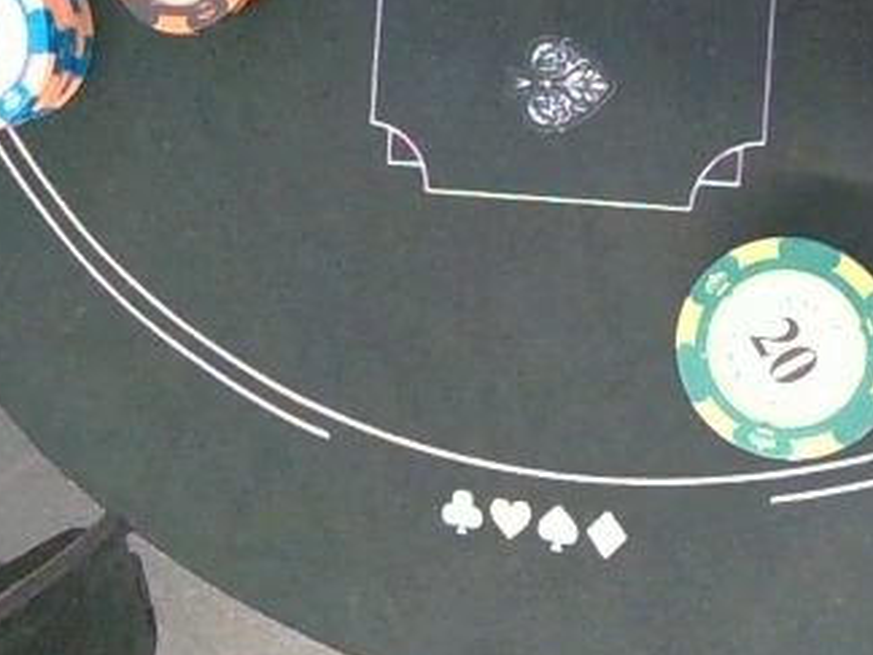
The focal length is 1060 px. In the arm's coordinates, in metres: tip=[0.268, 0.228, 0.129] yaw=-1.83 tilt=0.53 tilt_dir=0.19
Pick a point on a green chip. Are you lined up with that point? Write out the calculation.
Green chip: at (785, 330)
Spot straight below the gripper: (755, 409)
Offset right in the image ≈ 0.006 m
Offset up in the image ≈ 0.014 m
Image right, in the arm's axes = (cos(yaw), sin(yaw)) = (cos(-1.83), sin(-1.83)) = (-0.256, -0.967)
Image up, in the arm's axes = (-sin(yaw), cos(yaw)) = (0.967, -0.256)
Move = offset right × image right + offset up × image up = 0.006 × (-0.256, -0.967) + 0.014 × (0.967, -0.256) = (0.012, -0.009) m
Goal = tip + move = (0.268, 0.228) + (0.012, -0.009) = (0.280, 0.219) m
Length of the move = √(0.012² + (-0.009)²) = 0.015 m
Lined up (within 0.02 m)? 0.015 < 0.02, so yes
